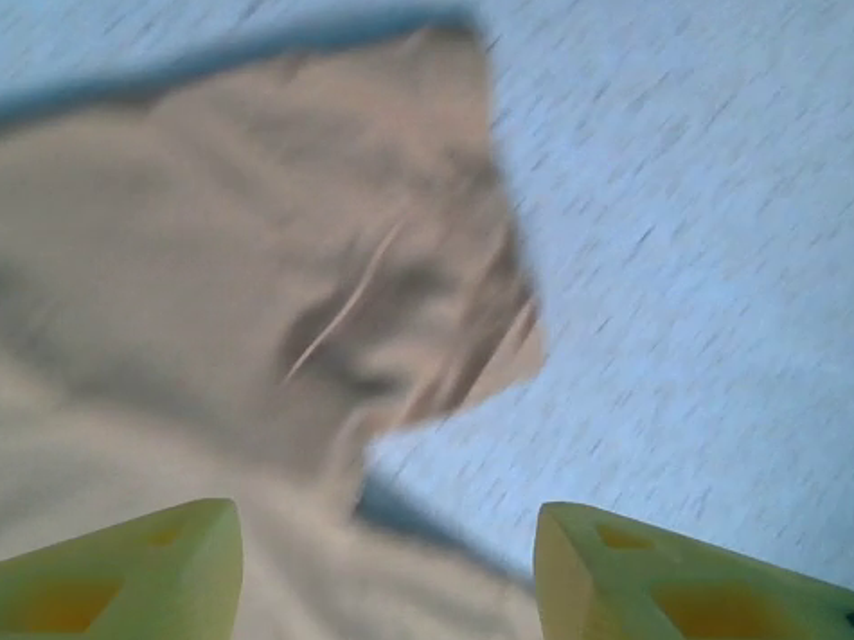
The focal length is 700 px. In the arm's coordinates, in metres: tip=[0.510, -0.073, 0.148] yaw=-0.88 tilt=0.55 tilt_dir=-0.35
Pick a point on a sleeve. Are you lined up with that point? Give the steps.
Sleeve: at (342, 263)
Going straight down, the gripper lands at: (183, 313)
Offset right in the picture ≈ 0.052 m
Offset up in the picture ≈ 0.011 m
Picture right, in the arm's axes = (cos(yaw), sin(yaw)) = (cos(-0.88), sin(-0.88)) = (0.637, -0.771)
Picture up, in the arm's axes = (-sin(yaw), cos(yaw)) = (0.771, 0.637)
Move = offset right × picture right + offset up × picture up = 0.052 × (0.637, -0.771) + 0.011 × (0.771, 0.637) = (0.042, -0.033) m
Goal = tip + move = (0.510, -0.073) + (0.042, -0.033) = (0.552, -0.106) m
Distance to move = √(0.042² + (-0.033)²) = 0.053 m
Lined up (within 0.02 m)? 0.053 ≥ 0.02, so no
